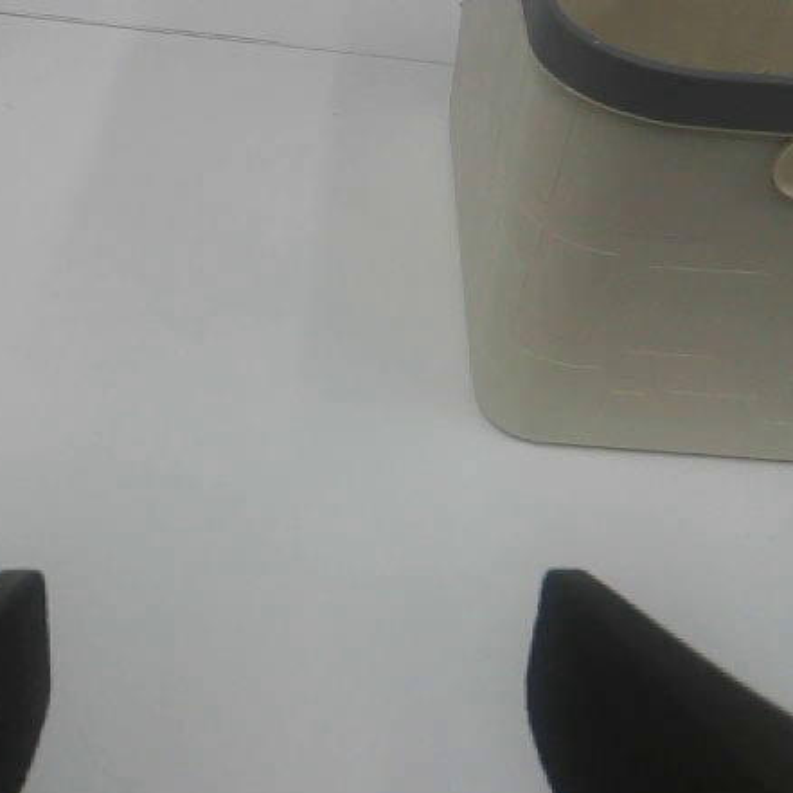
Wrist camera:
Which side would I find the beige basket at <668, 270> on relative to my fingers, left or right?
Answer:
Horizontally, the beige basket at <668, 270> is offset from the gripper to the right.
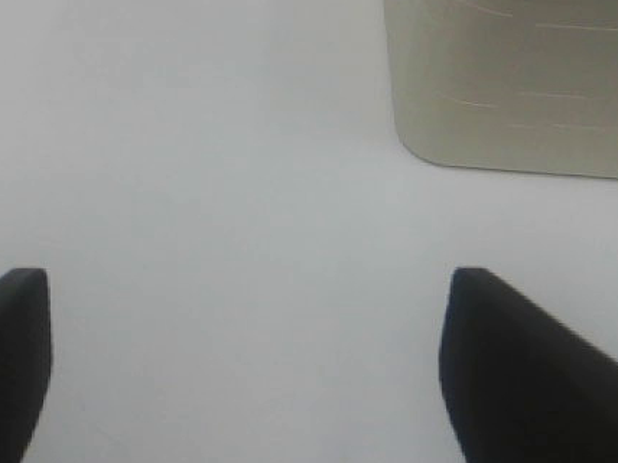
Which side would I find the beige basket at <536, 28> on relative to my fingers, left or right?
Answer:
Horizontally, the beige basket at <536, 28> is offset from the gripper to the right.
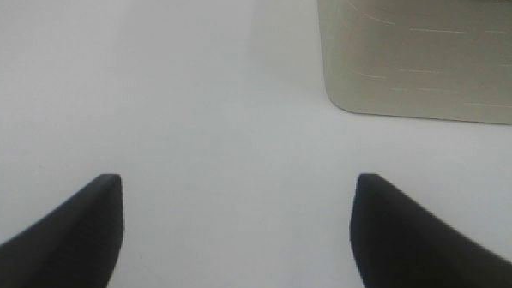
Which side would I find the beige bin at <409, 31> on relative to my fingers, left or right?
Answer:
Horizontally, the beige bin at <409, 31> is offset from the gripper to the right.
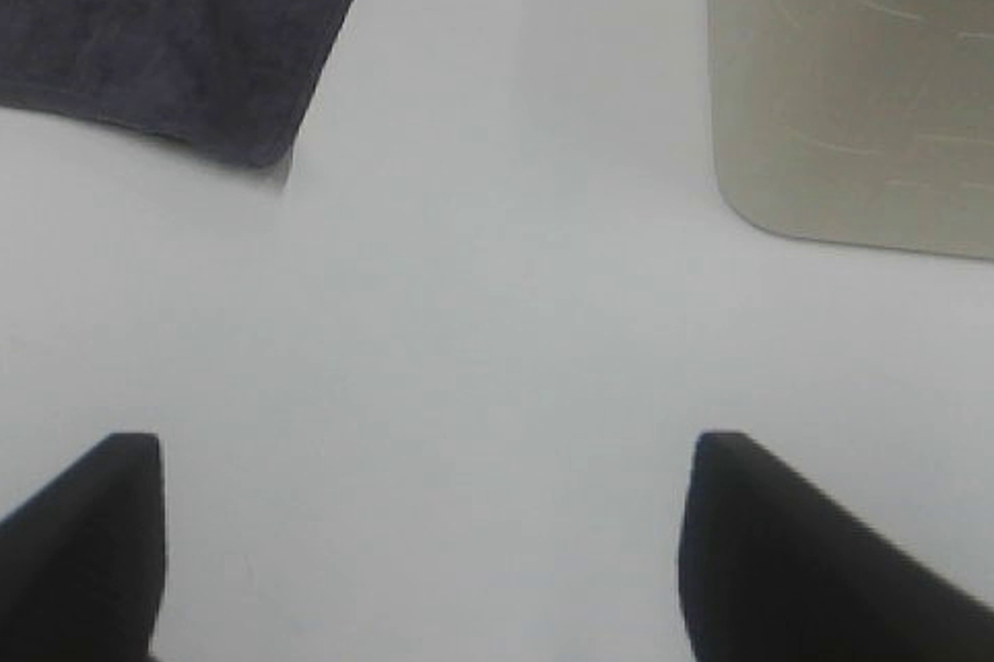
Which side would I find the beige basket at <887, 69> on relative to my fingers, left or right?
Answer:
Horizontally, the beige basket at <887, 69> is offset from the gripper to the right.
